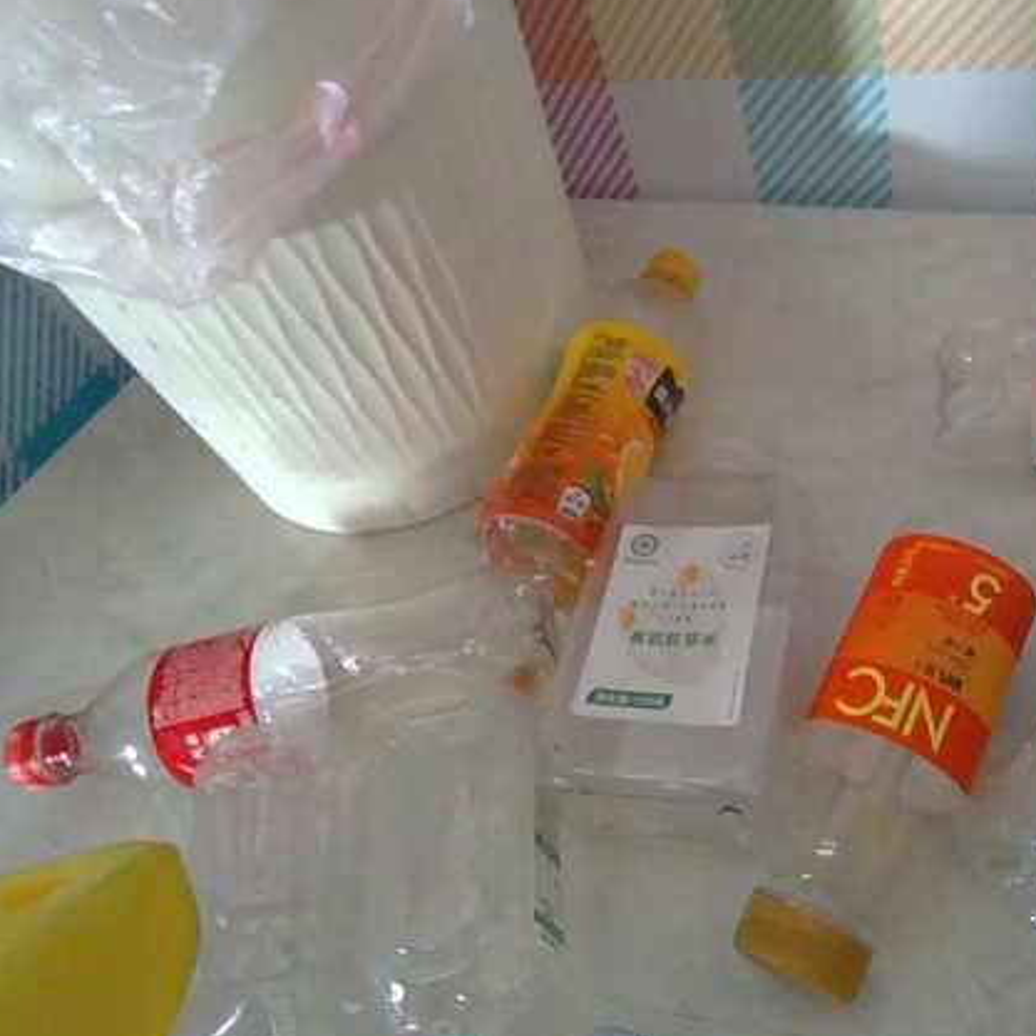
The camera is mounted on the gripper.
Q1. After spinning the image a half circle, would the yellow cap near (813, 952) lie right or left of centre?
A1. left

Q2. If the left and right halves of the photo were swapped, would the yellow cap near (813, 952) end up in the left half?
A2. yes

